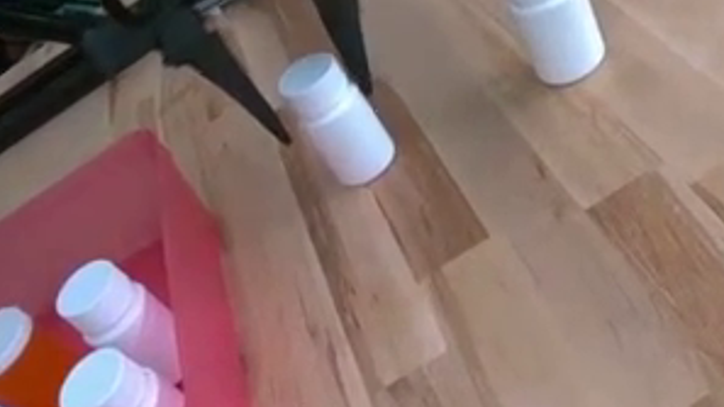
How long is the bottle near 337,118 at its longest point (inches)? No need to be exact. Use a full sentence.
Answer:
The longest measurement of the bottle near 337,118 is around 3 inches.
Quick one: is the bottle near 337,118 under 1 inch wide?
Answer:
no
